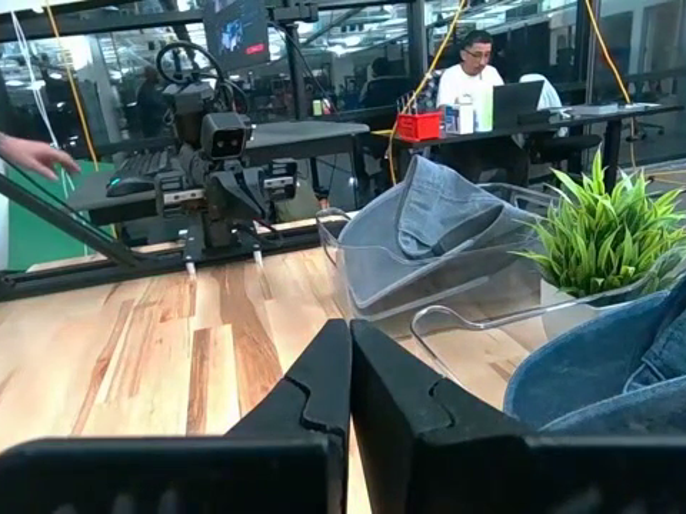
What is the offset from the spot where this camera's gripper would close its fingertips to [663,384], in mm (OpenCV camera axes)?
(119, 30, 74)

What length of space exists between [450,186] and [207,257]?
0.384m

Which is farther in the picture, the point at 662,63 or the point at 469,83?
the point at 662,63

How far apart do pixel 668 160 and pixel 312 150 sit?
4.533 metres

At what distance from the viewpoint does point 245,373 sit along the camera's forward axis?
0.438m

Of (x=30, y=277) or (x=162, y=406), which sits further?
(x=30, y=277)

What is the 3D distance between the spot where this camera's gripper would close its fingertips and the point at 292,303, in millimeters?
476

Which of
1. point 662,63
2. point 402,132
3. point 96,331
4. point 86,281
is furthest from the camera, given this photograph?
point 662,63

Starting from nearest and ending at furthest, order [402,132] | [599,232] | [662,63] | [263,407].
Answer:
[263,407] → [599,232] → [402,132] → [662,63]

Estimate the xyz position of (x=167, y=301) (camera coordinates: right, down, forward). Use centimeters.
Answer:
(-24.0, 6.1, 61.7)

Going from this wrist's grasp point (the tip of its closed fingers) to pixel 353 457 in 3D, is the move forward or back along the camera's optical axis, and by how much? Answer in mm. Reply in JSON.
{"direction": "forward", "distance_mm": 217}

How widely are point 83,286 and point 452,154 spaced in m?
2.336

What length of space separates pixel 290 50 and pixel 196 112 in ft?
3.605

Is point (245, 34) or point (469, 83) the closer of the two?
point (245, 34)

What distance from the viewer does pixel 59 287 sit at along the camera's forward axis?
685 millimetres

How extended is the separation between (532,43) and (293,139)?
3438mm

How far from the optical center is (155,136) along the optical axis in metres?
3.386

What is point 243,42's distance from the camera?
1204 millimetres

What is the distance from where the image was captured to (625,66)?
409.3cm

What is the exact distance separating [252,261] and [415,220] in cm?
28.8

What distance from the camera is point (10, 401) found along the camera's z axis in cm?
42.0

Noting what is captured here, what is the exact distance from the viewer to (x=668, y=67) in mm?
4192

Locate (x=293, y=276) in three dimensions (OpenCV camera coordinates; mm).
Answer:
(-72, 28, 662)

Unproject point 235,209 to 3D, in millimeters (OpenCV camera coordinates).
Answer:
(-128, -56, 537)

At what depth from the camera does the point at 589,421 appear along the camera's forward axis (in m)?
0.192

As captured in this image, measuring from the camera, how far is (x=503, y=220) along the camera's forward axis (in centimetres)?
43.5

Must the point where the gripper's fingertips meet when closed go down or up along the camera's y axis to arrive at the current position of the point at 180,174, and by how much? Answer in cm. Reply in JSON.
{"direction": "up", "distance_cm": 11.7}
